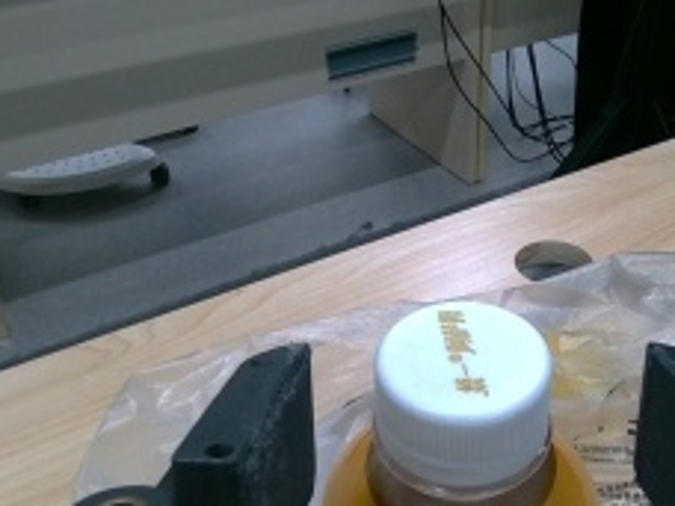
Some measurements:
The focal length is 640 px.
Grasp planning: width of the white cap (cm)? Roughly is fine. Around 3 cm, I'd say.
